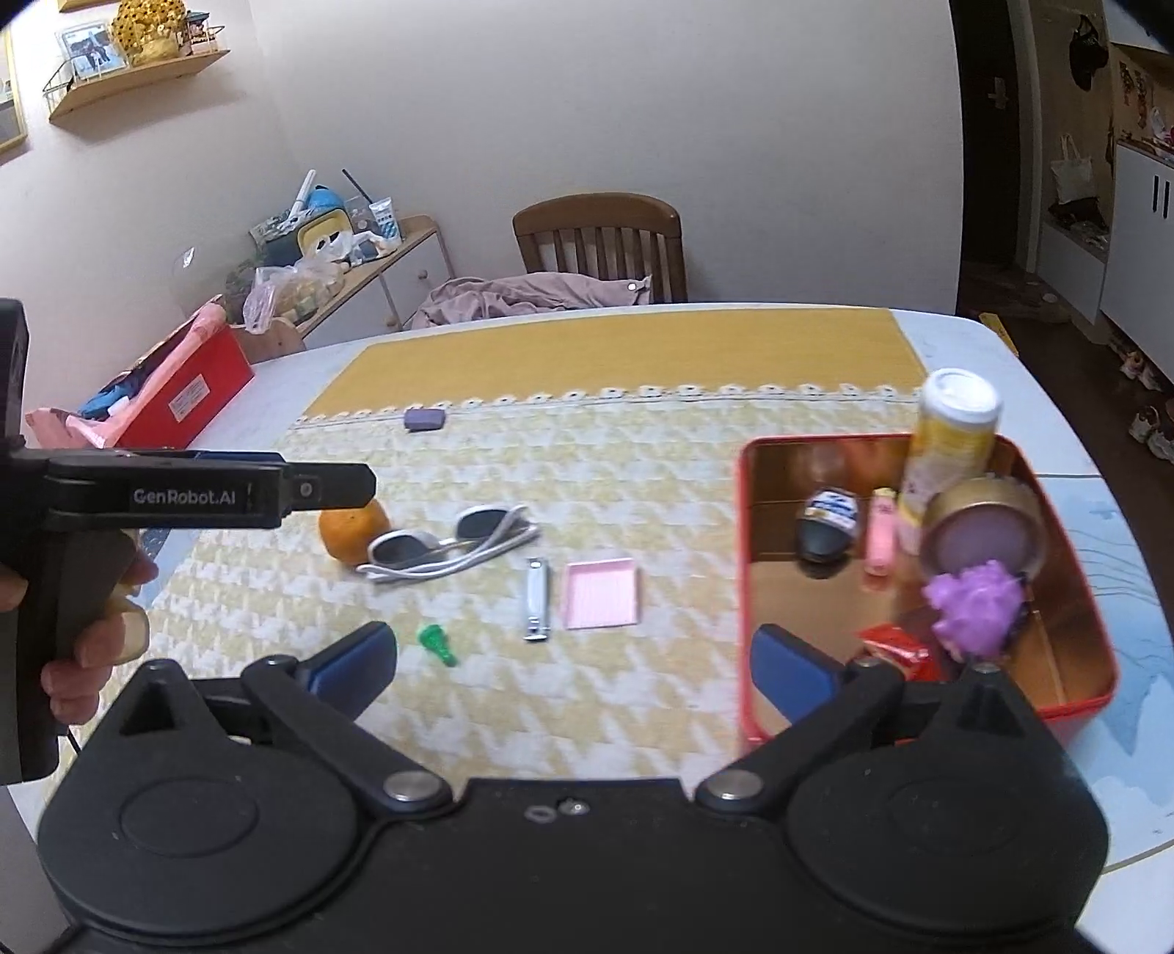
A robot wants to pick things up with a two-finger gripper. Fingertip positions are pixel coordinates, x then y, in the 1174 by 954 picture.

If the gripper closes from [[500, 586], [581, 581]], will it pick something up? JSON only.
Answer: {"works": true}

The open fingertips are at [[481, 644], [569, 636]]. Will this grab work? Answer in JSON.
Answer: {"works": false, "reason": "slips"}

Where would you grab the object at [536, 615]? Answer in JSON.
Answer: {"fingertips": [[520, 593], [558, 591]]}

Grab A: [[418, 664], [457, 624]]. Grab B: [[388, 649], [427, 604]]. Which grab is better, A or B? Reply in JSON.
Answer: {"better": "A", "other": "misses"}

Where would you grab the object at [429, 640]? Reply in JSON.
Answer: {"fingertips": [[416, 666], [459, 623]]}

